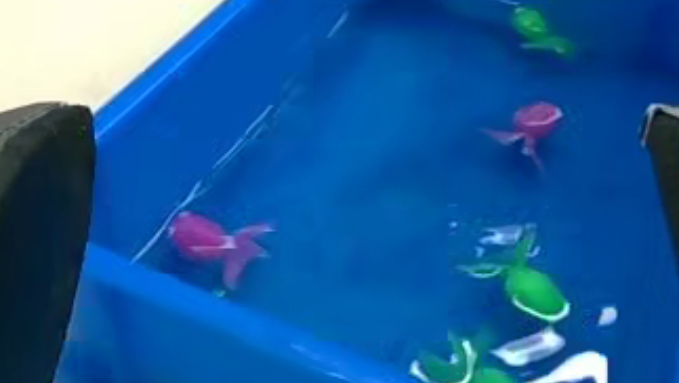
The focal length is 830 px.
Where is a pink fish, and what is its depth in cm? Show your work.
Position in the image: (194, 234)
Edge pixels: (175, 245), (260, 258)
Apparent size = sqrt((260 - 175)^2 + (258 - 245)^2) = 86 px
Actual size ≈ 3.1 cm
Depth = focal length * actual size / apparent size = 830 * 3.1 / 86 = 29.9 cm
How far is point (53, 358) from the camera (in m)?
0.081
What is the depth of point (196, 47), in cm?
28.3
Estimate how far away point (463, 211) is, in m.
0.314
